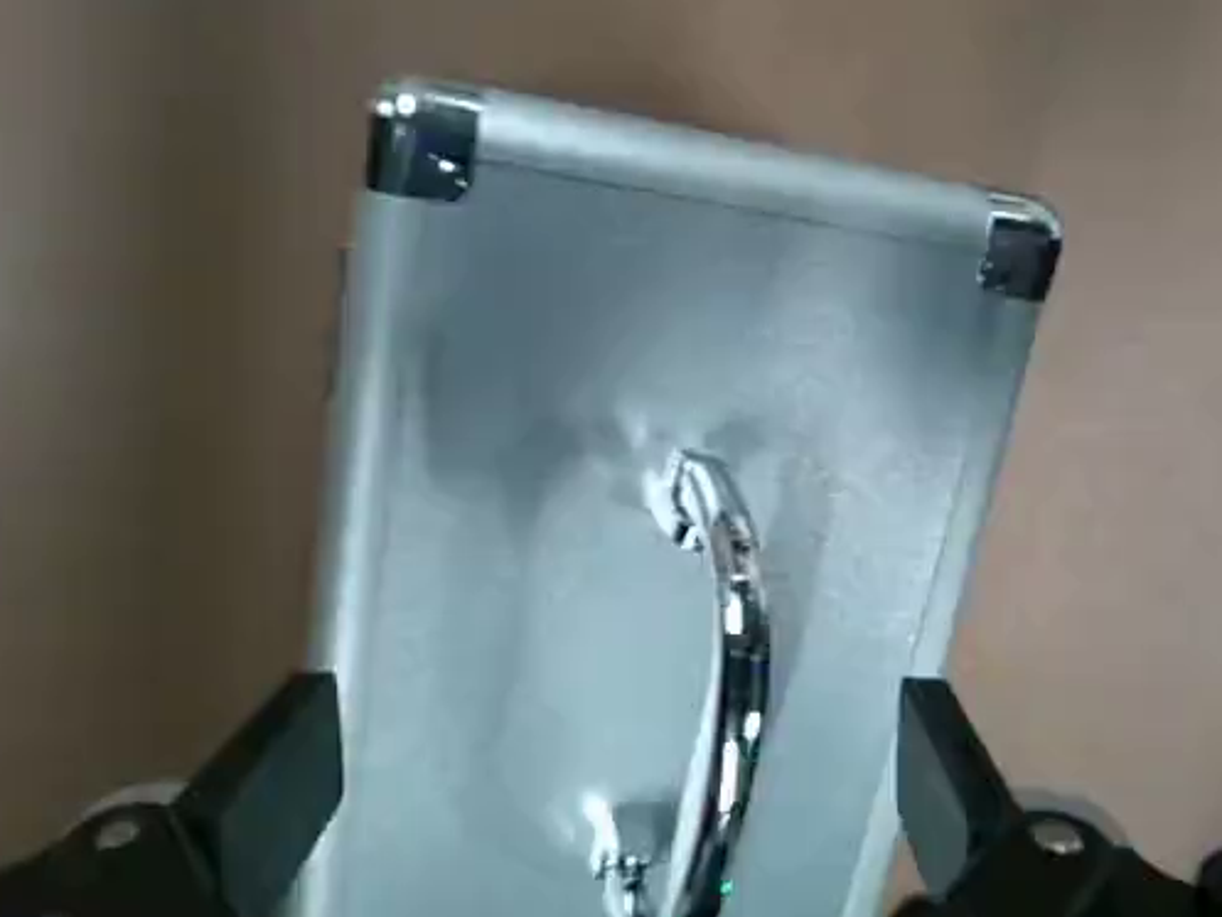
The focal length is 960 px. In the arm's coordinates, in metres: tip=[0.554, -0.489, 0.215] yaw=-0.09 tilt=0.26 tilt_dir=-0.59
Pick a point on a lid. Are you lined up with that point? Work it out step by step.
Lid: pixel (672, 492)
Where the gripper would land: (584, 554)
Error right in the image ≈ 0.019 m
Error up in the image ≈ 0.015 m
Image right, in the arm's axes = (cos(yaw), sin(yaw)) = (cos(-0.09), sin(-0.09)) = (0.996, -0.090)
Image up, in the arm's axes = (-sin(yaw), cos(yaw)) = (0.090, 0.996)
Move = error right × image right + error up × image up = 0.019 × (0.996, -0.090) + 0.015 × (0.090, 0.996) = (0.020, 0.013) m
Target = tip + move = (0.554, -0.489) + (0.020, 0.013) = (0.574, -0.476) m
Length of the move = √(0.020² + 0.013²) = 0.024 m
Lined up (within 0.02 m)? 0.024 ≥ 0.02, so no
